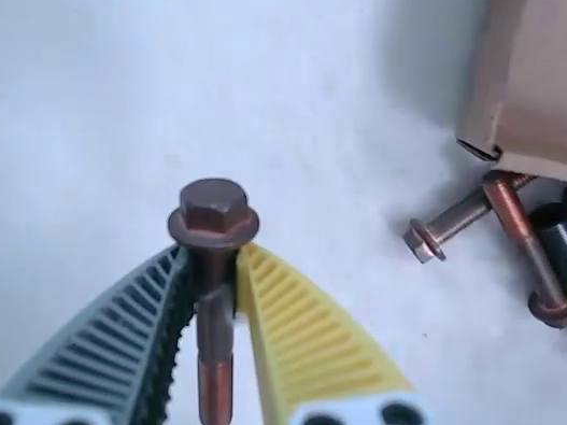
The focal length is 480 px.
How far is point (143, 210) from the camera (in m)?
0.200
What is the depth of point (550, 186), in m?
0.200
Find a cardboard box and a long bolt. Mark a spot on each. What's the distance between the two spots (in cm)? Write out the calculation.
Cardboard box: pixel (520, 118), depth ≈ 19.1 cm
Long bolt: pixel (498, 188), depth ≈ 18.9 cm
Difference in the image plane ≈ 2.9 cm
Depth difference = 19.1 - 18.9 = 0.2 cm
Straight-line distance = √(difference in the image plane² + depth difference²) = √(2.9² + 0.2²) = 2.9 cm
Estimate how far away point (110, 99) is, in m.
0.189
